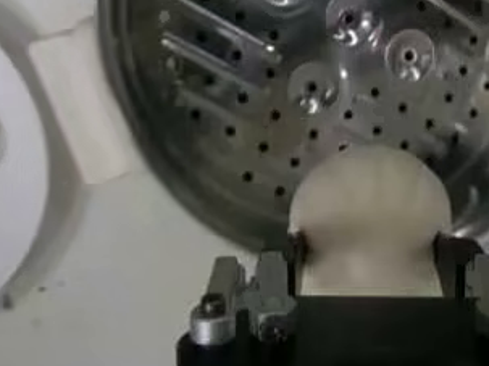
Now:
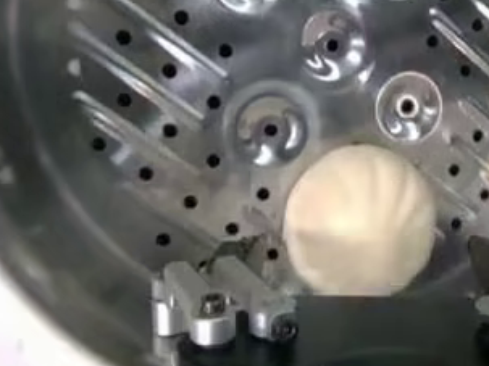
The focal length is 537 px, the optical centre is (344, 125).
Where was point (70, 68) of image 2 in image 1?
[168, 64]
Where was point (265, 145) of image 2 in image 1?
[311, 99]
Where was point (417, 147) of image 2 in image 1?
[419, 85]
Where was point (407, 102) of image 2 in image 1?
[408, 52]
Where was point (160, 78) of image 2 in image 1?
[231, 61]
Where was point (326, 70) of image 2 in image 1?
[348, 38]
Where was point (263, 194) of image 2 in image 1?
[314, 134]
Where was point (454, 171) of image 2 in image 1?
[449, 99]
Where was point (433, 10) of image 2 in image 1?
out of view
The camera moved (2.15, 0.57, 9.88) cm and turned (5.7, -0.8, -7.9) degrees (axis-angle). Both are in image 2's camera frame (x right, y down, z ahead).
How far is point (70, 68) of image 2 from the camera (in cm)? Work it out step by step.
In image 1: (168, 64)
Lens distortion: small
Corrected for the turn = (168, 64) rotated by (-5.7, 0.8, 7.9) degrees = (184, 95)
Parallax in x = 184 - 70 = 114 px
Pixels from centre = 184 - 344 = -160 px
Depth = (focal length * move right - pixels from centre * move ahead) / parallax = (537 * 2.15 - (-160) * 9.88) / 114 = (1154.55 - (-1580.8)) / 114 = 2735.35 / 114 = 24.0 cm
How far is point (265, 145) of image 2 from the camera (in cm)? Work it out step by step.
In image 1: (311, 99)
Lens distortion: small
Corrected for the turn = (311, 99) rotated by (-5.7, 0.8, 7.9) degrees = (319, 149)
Parallax in x = 319 - 265 = 54 px
Pixels from centre = 319 - 344 = -25 px
Depth = (focal length * move right - pixels from centre * move ahead) / parallax = (537 * 2.15 - (-25) * 9.88) / 54 = (1154.55 - (-247)) / 54 = 1401.55 / 54 = 26.0 cm
